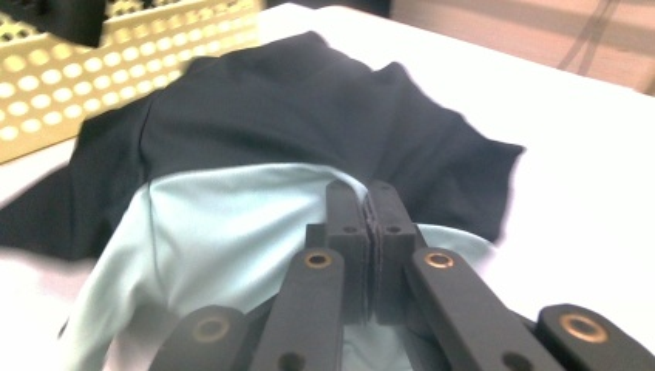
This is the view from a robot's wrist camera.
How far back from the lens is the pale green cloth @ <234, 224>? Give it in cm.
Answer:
About 13.7 cm
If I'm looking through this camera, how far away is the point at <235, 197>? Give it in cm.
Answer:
About 14.2 cm
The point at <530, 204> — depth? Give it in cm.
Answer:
About 21.5 cm
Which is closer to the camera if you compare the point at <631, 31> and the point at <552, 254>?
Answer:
The point at <552, 254>
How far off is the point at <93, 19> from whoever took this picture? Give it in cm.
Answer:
About 12.6 cm
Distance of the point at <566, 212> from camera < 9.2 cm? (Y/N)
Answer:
N
